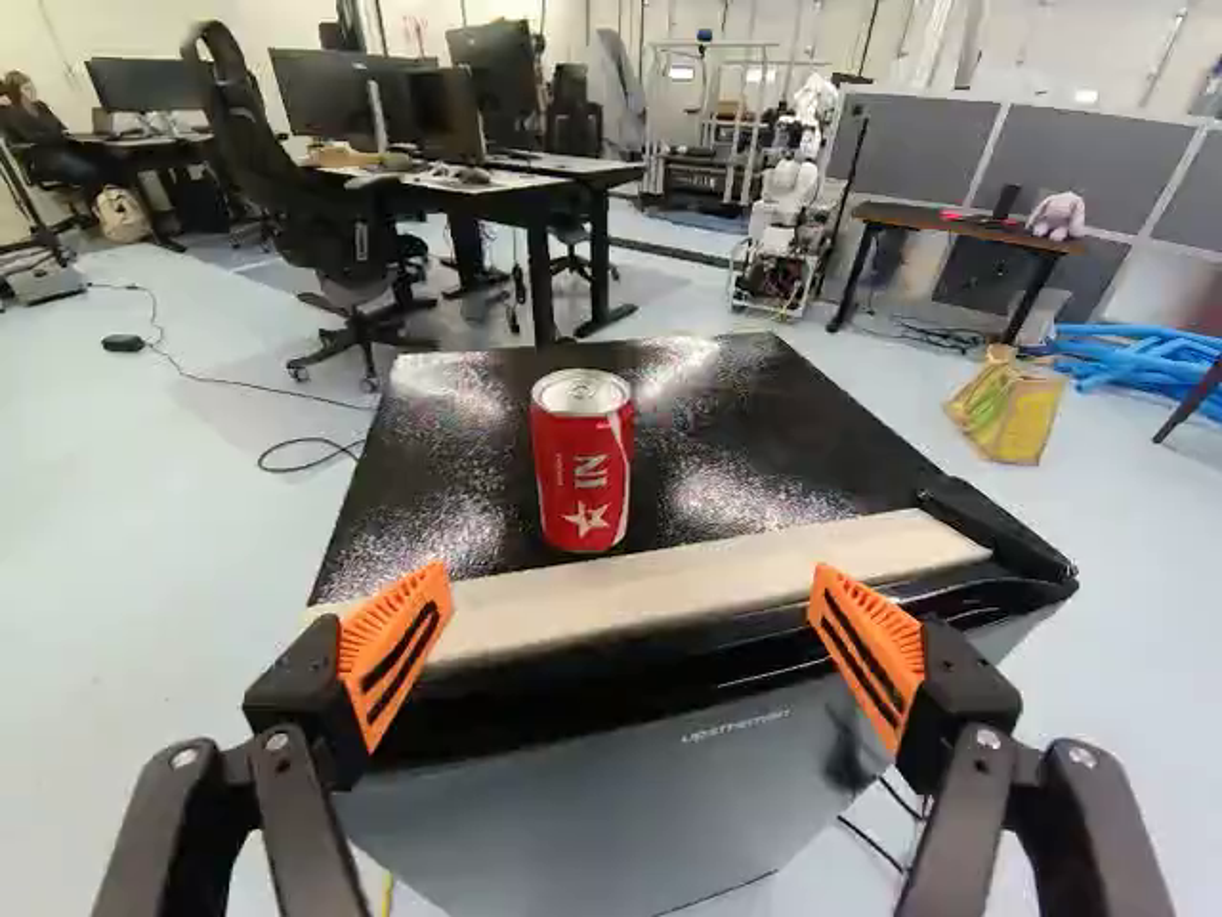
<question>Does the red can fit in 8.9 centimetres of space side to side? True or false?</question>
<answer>true</answer>
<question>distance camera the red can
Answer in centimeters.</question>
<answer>26</answer>
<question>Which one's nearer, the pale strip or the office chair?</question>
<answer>pale strip</answer>
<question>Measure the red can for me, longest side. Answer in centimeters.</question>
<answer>12</answer>
